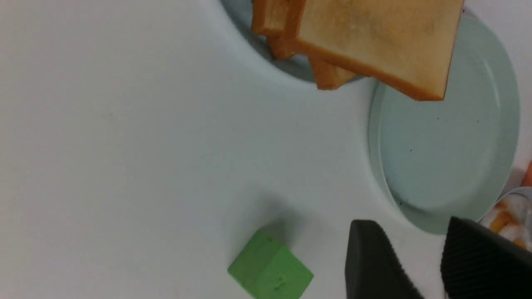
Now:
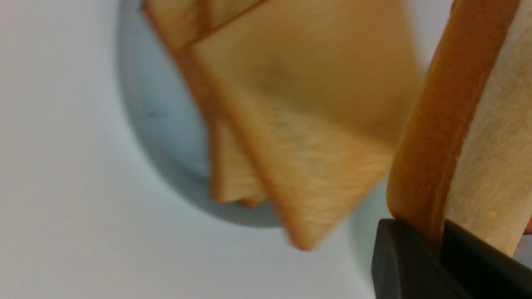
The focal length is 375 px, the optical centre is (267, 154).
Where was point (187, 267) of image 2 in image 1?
[212, 97]
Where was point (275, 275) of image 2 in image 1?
[283, 138]
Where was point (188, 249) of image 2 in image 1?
[215, 82]
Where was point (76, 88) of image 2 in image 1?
out of view
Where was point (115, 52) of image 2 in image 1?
out of view
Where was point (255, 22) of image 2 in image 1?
out of view
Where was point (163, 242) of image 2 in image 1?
[197, 67]
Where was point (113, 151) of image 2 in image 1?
out of view
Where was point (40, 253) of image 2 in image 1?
[103, 33]
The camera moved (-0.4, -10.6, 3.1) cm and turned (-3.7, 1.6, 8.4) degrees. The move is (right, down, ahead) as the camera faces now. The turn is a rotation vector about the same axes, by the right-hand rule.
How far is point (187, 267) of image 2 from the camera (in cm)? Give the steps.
Same point in image 1: (212, 97)
Lens distortion: small
Corrected for the turn = (212, 97) rotated by (3.7, -1.6, -8.4) degrees = (191, 81)
Parallax in y = 81 − 267 = -186 px
Pixels from centre = 81 − 154 = -73 px
Depth = (focal length × move down − pixels from centre × move ahead) ÷ parallax = (375 × (-10.6) − (-73) × 3.1) ÷ (-186) = (-3975 − (-226.3)) ÷ (-186) = -3748.7 ÷ (-186) = 20.2 cm
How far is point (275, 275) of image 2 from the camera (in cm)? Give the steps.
Same point in image 1: (283, 138)
Lens distortion: small
Corrected for the turn = (283, 138) rotated by (3.7, -1.6, -8.4) degrees = (268, 112)
Parallax in y = 112 − 275 = -163 px
Pixels from centre = 112 − 154 = -42 px
Depth = (focal length × move down − pixels from centre × move ahead) ÷ parallax = (375 × (-10.6) − (-42) × 3.1) ÷ (-163) = (-3975 − (-130.2)) ÷ (-163) = -3844.8 ÷ (-163) = 23.6 cm
